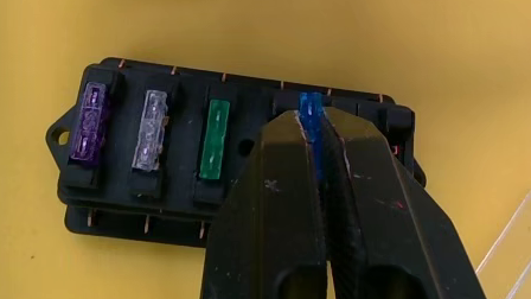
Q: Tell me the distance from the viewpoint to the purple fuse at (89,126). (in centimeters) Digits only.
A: 12.4
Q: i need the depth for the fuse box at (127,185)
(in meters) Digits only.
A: 0.125
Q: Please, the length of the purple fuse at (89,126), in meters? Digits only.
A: 0.021
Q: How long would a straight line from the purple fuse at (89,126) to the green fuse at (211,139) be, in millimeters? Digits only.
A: 32
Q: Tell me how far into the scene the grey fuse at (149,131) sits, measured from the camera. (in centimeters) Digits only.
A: 12.6
